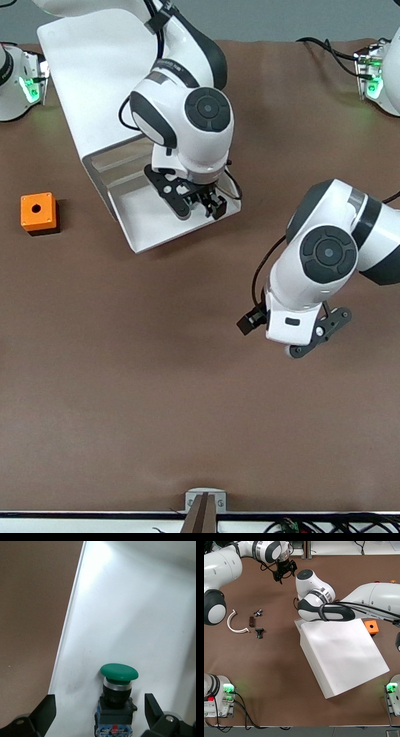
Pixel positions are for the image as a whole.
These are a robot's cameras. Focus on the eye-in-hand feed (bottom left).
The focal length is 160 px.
How far sideways must you move the gripper to be aligned with the button at (117, 702) (inches)? right: 0.7 inches
Camera-to-button at (117, 702) range (inches)? ~6.0 inches
